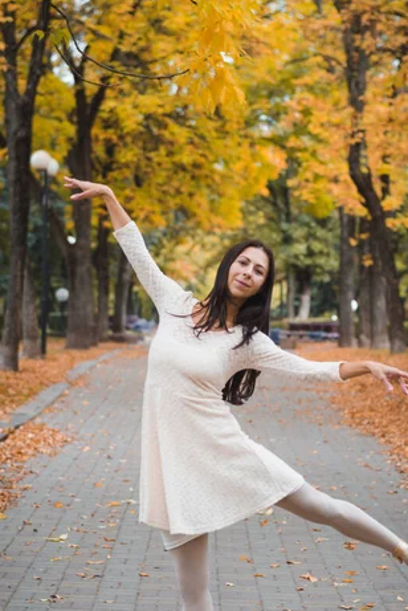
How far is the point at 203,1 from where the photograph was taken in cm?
680

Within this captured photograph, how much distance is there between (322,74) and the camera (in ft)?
95.8

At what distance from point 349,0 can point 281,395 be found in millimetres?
8771

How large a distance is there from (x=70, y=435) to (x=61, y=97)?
1688 centimetres

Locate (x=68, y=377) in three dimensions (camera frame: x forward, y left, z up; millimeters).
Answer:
(21457, 2624, -1383)

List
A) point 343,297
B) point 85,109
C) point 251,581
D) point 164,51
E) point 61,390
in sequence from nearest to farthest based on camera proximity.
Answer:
1. point 251,581
2. point 61,390
3. point 164,51
4. point 85,109
5. point 343,297

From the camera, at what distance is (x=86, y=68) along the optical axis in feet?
97.8

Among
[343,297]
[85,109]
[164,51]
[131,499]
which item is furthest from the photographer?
[343,297]

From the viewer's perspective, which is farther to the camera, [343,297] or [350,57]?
[343,297]

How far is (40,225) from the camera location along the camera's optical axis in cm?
4471

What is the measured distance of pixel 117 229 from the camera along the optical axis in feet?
16.0

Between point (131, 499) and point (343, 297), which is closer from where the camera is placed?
point (131, 499)

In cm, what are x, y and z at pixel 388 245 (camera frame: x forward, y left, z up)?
(2647, -442, 142)

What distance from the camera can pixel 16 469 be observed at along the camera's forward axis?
35.4ft

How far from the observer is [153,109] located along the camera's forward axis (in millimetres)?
25578

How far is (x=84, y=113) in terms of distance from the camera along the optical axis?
1203 inches

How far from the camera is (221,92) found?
7179mm

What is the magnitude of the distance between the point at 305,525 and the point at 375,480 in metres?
2.29

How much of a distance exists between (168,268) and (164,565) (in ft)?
180

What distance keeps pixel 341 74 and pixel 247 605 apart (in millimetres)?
24458

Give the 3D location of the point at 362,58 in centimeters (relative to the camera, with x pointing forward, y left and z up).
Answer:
(2513, -358, 556)

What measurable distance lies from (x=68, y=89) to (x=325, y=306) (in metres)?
40.6

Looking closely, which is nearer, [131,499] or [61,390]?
[131,499]
